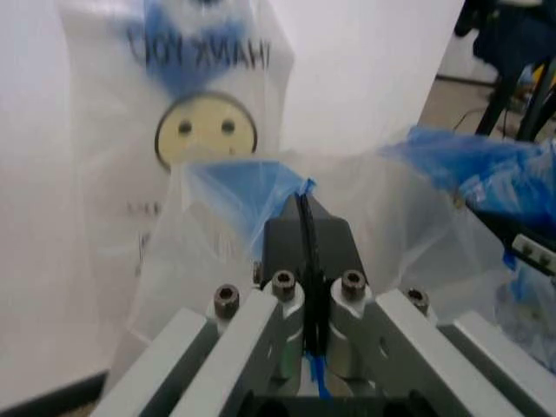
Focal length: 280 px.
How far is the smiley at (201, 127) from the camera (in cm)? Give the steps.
Physical size ≈ 12.8 cm
Edges: (156, 136), (251, 118)
Apparent size = √((251 − 156)² + (136 − 118)²) = 97 px
Depth = focal length × physical size ÷ apparent size = 280 × 12.8 ÷ 97 = 36.9 cm
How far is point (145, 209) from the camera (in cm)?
38.8
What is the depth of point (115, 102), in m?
0.309
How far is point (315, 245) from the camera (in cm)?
11.0
